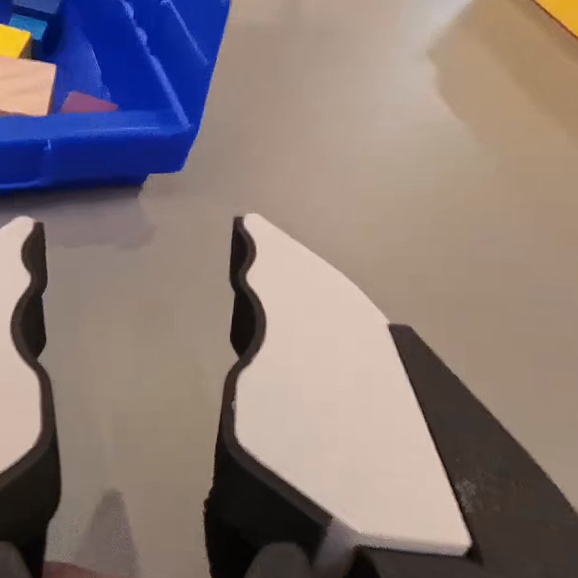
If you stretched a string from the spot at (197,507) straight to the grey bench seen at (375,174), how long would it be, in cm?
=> 22.0
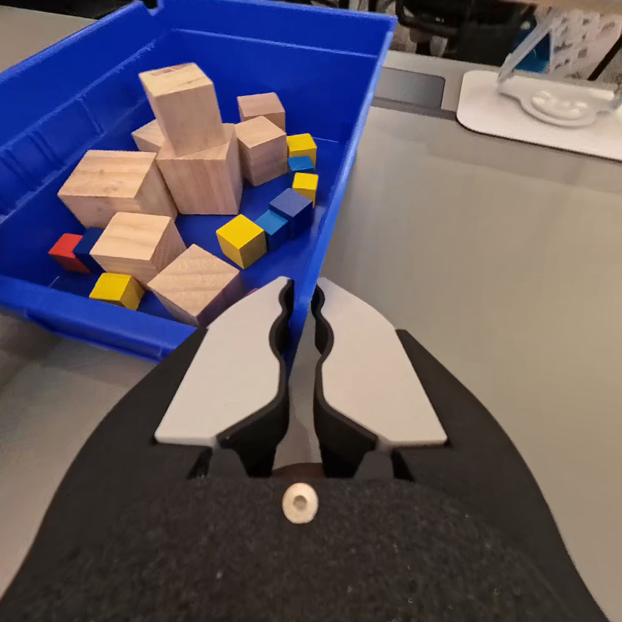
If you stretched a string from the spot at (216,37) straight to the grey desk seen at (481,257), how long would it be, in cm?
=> 30.8
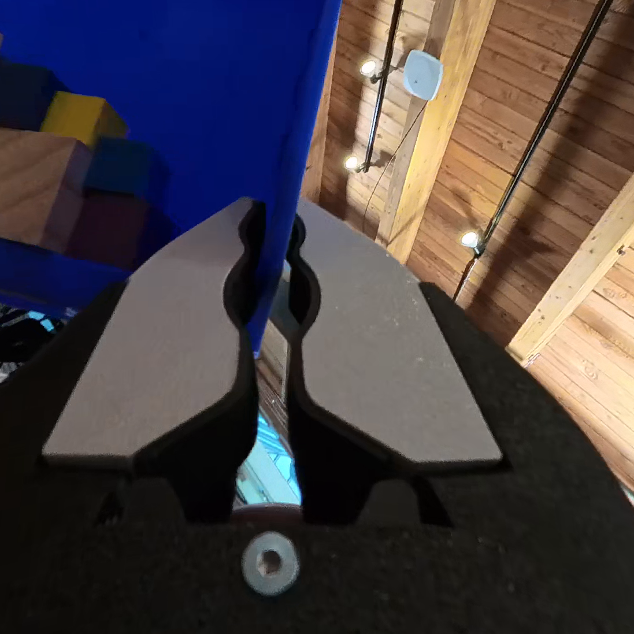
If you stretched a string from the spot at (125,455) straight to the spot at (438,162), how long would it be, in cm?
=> 357.5
